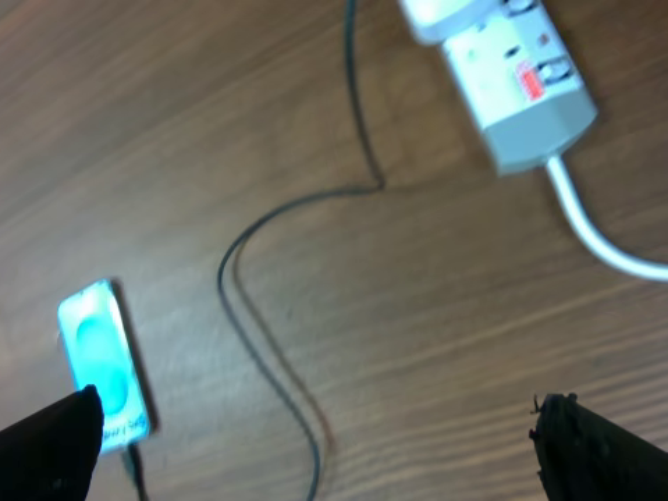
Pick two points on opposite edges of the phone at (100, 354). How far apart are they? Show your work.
True size ≈ 14.5 cm
Edge pixels: (82, 290), (126, 445)
Apparent size = √((126 - 82)² + (445 - 290)²) = 161 px
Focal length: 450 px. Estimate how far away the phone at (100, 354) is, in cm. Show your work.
Distance from the camera = focal length · true size / apparent size = 450 · 14.5 / 161 = 40.5 cm
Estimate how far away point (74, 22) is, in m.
0.477
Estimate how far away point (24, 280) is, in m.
0.460
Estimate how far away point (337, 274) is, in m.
0.348
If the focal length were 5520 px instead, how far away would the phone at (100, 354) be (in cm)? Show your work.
Distance from the camera = focal length · true size / apparent size = 5520 · 14.5 / 161 = 497.1 cm
